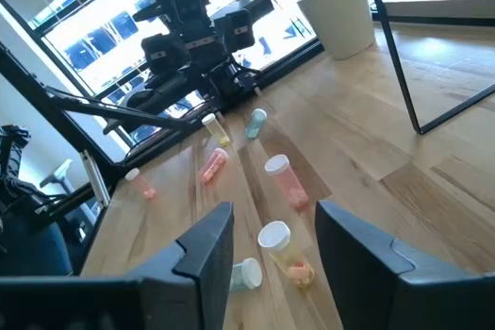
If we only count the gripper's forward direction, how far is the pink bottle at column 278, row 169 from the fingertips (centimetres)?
~20.3 cm
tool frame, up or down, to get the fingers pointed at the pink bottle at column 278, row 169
down
